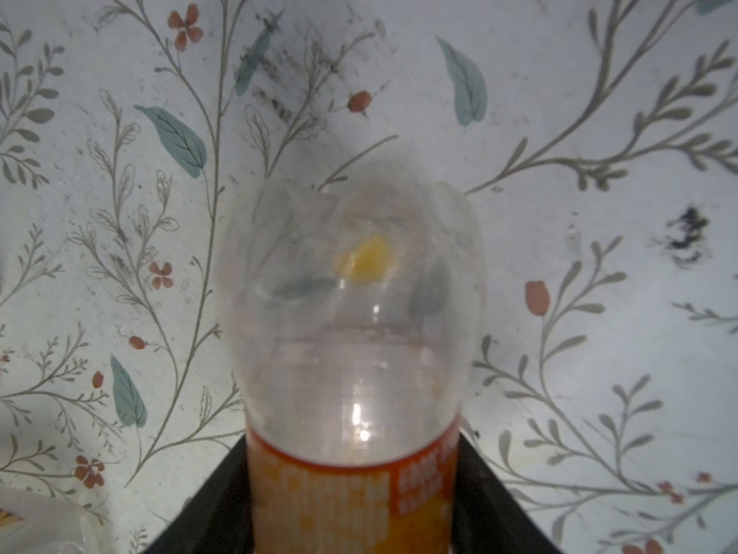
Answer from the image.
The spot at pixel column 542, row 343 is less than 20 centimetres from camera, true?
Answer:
yes
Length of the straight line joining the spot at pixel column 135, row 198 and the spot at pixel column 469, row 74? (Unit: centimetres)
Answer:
around 13.1 centimetres
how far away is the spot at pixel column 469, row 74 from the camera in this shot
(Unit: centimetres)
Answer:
around 9.6 centimetres
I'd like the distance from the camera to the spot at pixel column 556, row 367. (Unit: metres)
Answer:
around 0.108 metres
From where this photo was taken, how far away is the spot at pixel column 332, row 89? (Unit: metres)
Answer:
around 0.103 metres
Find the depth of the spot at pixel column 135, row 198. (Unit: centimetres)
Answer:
around 12.1 centimetres
